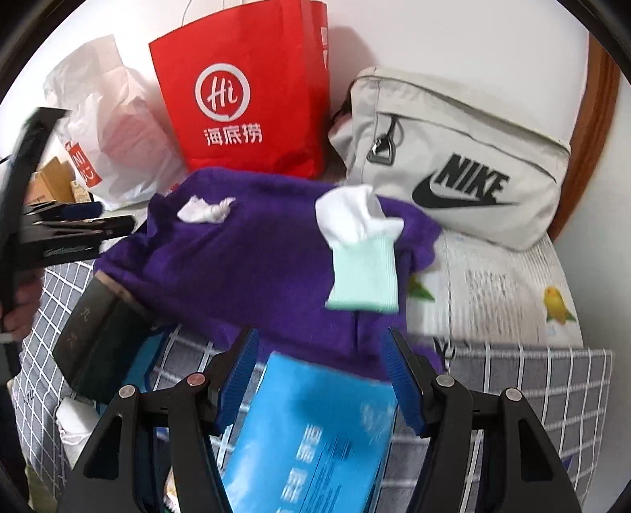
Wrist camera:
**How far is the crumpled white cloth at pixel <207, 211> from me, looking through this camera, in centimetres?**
30.3 centimetres.

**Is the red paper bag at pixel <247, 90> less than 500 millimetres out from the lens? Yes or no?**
Yes.

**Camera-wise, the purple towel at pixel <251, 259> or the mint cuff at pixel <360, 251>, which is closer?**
The mint cuff.

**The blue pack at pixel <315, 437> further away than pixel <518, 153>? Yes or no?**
No.

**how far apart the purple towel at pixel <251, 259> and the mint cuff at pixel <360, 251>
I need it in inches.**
4.9 inches.

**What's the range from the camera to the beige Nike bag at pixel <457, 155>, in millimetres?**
229 millimetres.

